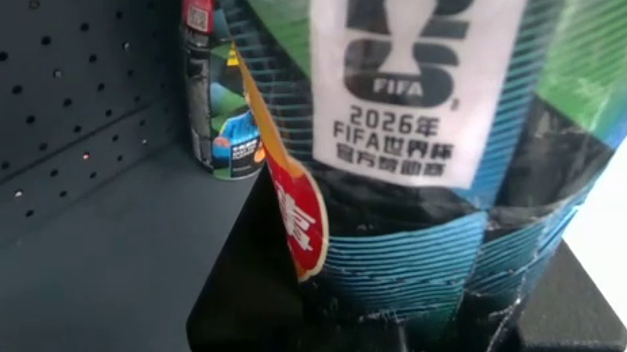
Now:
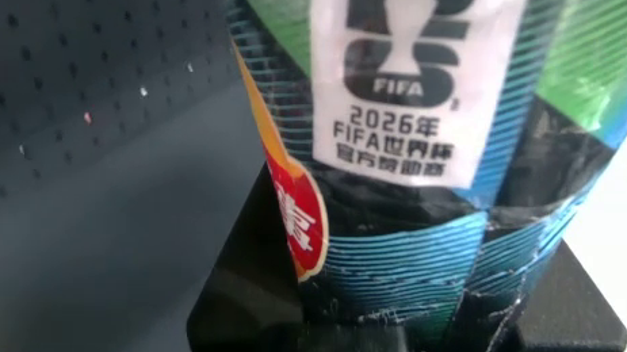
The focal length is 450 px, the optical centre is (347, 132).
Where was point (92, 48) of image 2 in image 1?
[88, 80]
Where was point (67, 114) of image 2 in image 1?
[61, 148]
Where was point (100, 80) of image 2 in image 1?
[97, 112]
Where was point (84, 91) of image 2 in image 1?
[79, 124]
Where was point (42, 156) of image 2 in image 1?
[35, 194]
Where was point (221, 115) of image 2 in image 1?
hidden
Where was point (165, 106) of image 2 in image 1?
[165, 135]
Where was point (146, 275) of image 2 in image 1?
[147, 321]
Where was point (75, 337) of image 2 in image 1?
out of view
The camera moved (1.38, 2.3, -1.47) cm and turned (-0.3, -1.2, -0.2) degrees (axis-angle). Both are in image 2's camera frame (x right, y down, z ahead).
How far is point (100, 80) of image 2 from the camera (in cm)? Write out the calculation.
In image 1: (97, 112)
Lens distortion: small
Without the rotation = (97, 112) rotated by (0.3, 1.2, 0.2) degrees = (109, 109)
Disparity in y = 109 - 80 = 29 px
Pixels from centre = 109 - 132 = -23 px
Depth = (focal length * move down - pixels from centre * move ahead) / disparity = (450 * 2.3 - (-23) * (-1.47)) / 29 = (1035 - 33.81) / 29 = 1001.19 / 29 = 34.5 cm
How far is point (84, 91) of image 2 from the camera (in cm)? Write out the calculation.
In image 1: (79, 124)
Lens distortion: small
Without the rotation = (79, 124) rotated by (0.3, 1.2, 0.2) degrees = (92, 121)
Disparity in y = 121 - 91 = 30 px
Pixels from centre = 121 - 132 = -11 px
Depth = (focal length * move down - pixels from centre * move ahead) / disparity = (450 * 2.3 - (-11) * (-1.47)) / 30 = (1035 - 16.17) / 30 = 1018.83 / 30 = 34.0 cm
